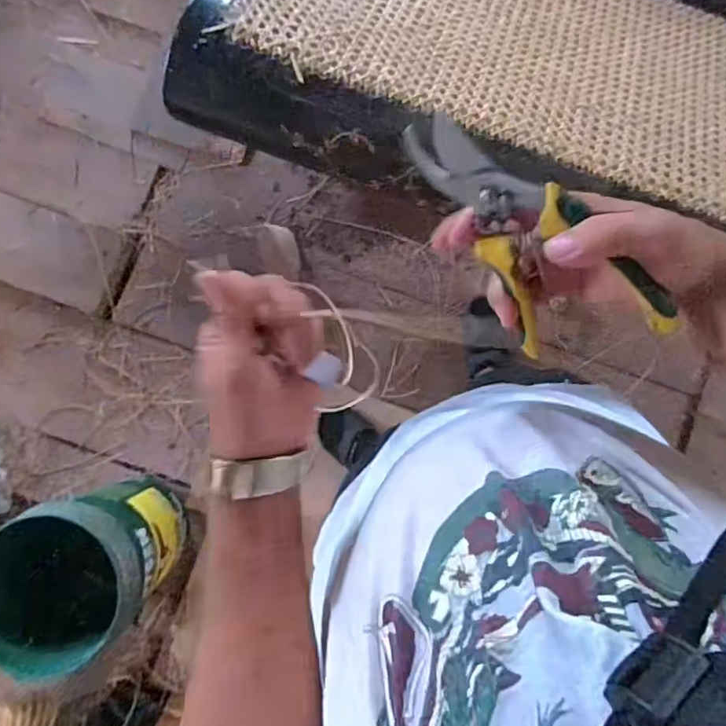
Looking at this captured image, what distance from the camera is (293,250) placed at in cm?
139.5

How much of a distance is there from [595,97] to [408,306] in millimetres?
879

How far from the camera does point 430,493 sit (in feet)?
1.147

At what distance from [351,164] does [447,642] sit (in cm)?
39.9

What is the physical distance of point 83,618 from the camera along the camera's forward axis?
1.291 metres

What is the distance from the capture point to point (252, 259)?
137.2cm

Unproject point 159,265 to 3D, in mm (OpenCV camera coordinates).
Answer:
(-488, -255, 1401)

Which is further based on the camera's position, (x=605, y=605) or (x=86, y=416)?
(x=86, y=416)

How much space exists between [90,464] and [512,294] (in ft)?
4.483

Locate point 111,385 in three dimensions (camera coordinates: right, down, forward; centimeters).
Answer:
(-59.3, 3.6, 143.3)

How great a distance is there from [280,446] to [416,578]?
12.5 cm

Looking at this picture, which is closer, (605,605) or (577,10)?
(605,605)

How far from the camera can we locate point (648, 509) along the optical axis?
0.984 ft

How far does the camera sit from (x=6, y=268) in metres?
1.403

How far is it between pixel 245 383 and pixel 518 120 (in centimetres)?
34.2

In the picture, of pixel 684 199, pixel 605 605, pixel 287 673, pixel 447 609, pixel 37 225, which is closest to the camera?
pixel 605 605

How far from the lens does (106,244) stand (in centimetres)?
140.3

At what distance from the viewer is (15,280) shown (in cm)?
141.0

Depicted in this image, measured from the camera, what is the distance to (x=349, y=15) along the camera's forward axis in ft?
1.661

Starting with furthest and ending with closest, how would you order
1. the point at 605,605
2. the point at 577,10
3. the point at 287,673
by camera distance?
the point at 577,10 > the point at 287,673 > the point at 605,605

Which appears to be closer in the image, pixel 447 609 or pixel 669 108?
pixel 447 609

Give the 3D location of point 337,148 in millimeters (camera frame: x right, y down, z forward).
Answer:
(-22, -206, 503)

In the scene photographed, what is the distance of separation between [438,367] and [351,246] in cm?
37.5
